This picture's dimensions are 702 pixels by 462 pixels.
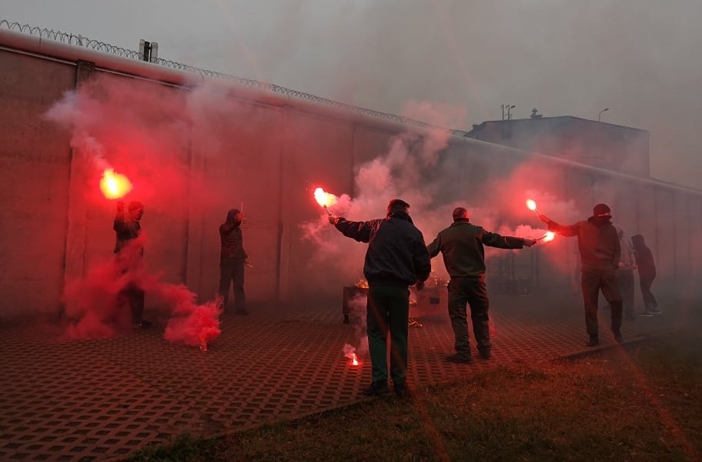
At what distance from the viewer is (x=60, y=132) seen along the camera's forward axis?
7934mm

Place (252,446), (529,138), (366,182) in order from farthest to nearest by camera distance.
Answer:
(529,138), (366,182), (252,446)

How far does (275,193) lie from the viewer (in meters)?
10.6

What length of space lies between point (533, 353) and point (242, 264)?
18.7 ft

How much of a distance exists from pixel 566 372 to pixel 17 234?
8582mm

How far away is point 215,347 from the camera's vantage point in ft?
19.7

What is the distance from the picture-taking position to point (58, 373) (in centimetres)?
467

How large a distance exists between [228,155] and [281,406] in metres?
7.21

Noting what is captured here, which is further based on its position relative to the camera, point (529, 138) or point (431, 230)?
point (529, 138)

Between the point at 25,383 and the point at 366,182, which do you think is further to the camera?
the point at 366,182

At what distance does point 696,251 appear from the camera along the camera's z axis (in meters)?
21.2

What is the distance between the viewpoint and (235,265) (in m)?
9.02

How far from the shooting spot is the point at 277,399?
3994 millimetres

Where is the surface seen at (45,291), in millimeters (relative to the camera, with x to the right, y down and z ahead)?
(-5314, 1052, 7789)

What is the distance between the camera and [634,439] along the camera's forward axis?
3.30m

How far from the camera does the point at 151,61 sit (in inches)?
352

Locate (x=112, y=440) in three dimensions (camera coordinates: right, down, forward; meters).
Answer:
(-1.65, 1.45, 3.10)

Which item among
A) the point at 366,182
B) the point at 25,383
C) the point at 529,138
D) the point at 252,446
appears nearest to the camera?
the point at 252,446

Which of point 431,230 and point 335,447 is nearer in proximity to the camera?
point 335,447

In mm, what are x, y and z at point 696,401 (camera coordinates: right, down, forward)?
(3192, 1577, 4137)

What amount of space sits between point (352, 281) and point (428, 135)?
4817mm

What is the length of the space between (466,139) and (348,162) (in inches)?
177

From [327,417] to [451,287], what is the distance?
282 cm
